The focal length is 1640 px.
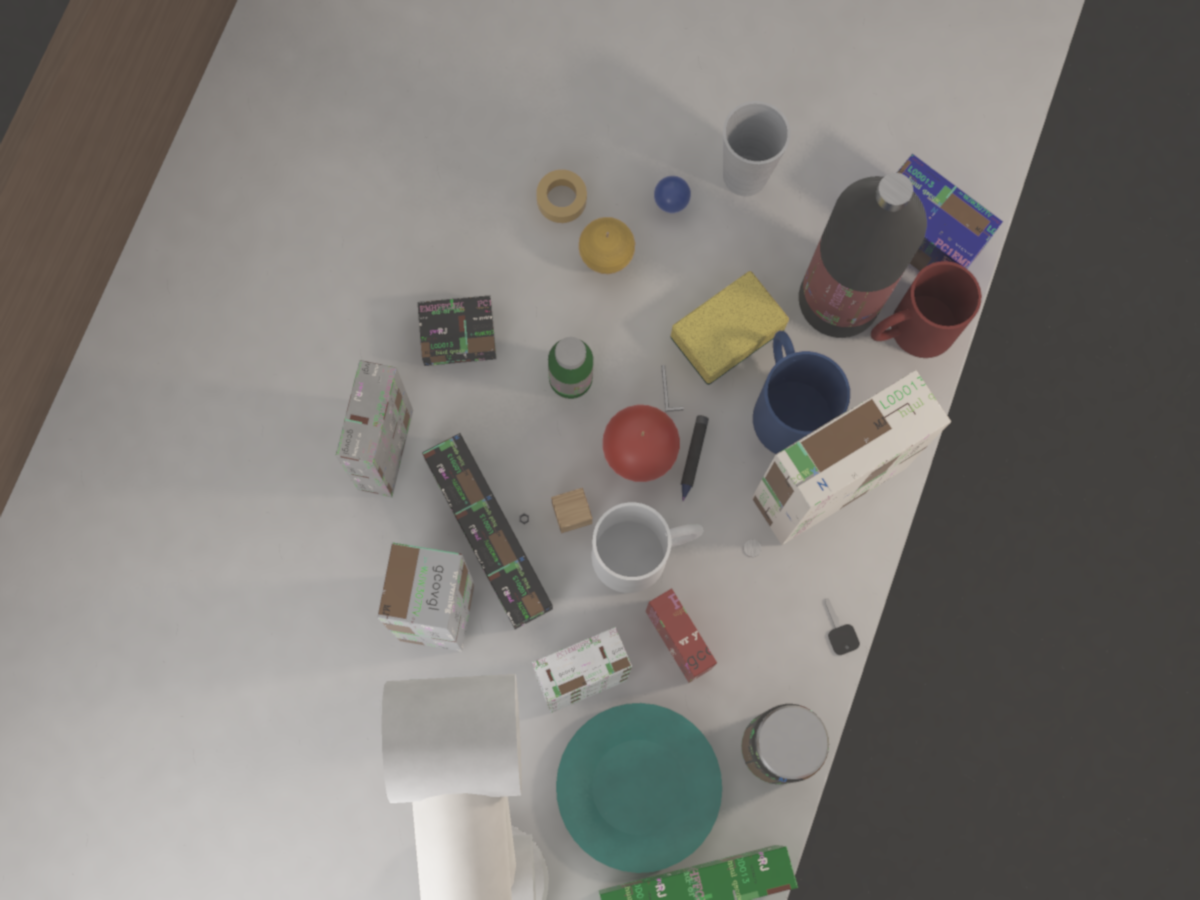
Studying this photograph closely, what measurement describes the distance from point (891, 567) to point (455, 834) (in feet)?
2.161

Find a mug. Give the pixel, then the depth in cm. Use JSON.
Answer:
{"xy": [635, 546], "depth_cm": 167.5}

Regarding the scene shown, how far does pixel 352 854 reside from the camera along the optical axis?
1607 millimetres

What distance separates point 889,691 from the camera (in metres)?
2.588

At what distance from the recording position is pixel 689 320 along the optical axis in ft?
5.553

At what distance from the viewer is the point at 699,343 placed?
5.536 feet

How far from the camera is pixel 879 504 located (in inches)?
66.65

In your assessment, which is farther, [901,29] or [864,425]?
[901,29]

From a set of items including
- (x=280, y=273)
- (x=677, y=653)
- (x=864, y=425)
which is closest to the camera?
(x=864, y=425)

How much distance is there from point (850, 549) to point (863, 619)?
0.073m

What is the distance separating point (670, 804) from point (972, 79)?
851mm

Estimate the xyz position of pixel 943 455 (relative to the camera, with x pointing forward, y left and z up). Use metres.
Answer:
(2.674, -0.562, -0.009)

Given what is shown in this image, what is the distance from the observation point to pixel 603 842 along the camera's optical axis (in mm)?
1602

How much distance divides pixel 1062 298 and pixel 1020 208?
171 millimetres

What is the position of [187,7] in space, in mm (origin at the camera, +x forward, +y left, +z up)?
(1679, 424, 454)

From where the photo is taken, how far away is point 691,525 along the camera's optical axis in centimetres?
160.7

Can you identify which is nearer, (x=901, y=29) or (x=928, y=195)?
(x=928, y=195)

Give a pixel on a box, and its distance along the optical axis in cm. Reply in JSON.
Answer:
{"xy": [582, 669], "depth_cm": 148.9}

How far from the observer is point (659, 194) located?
1.729 m
